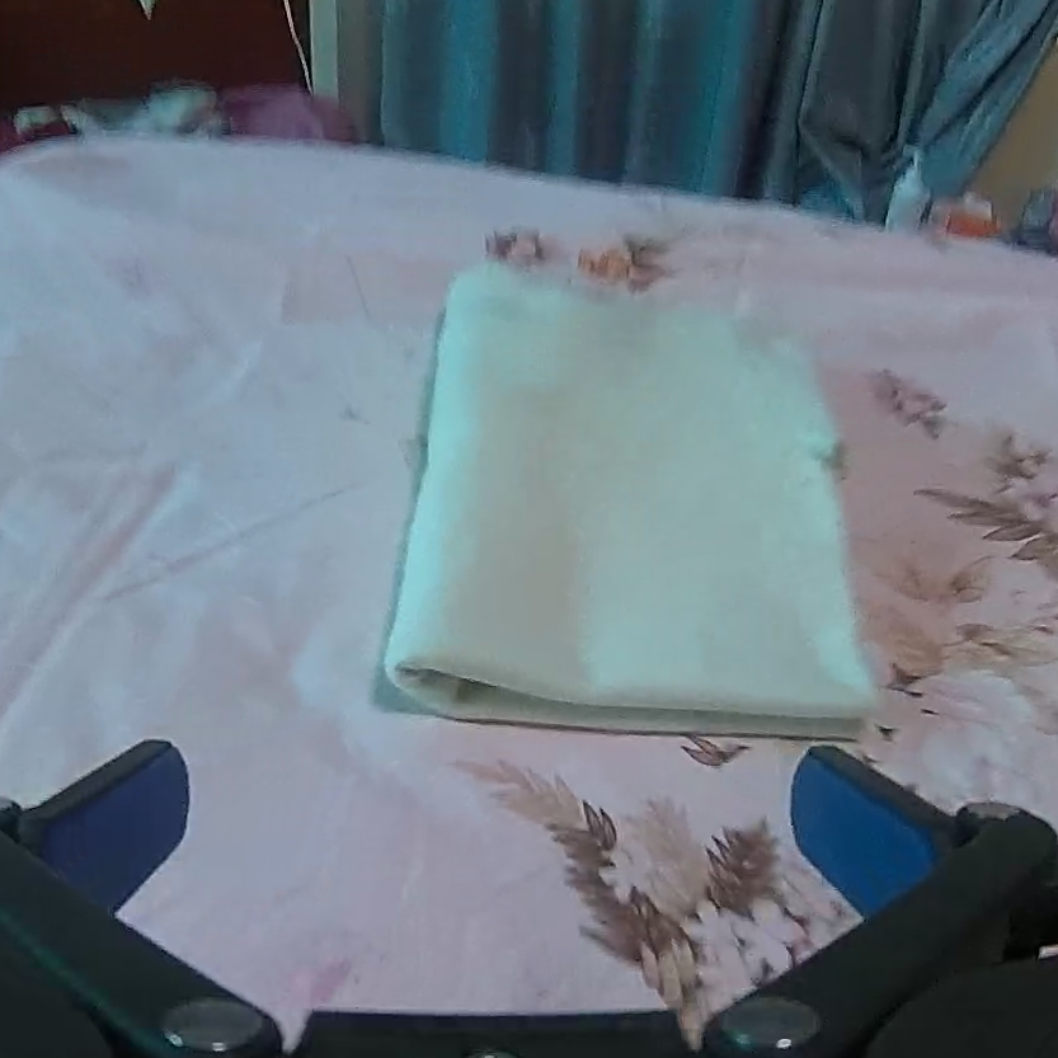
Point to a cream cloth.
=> <626, 507>
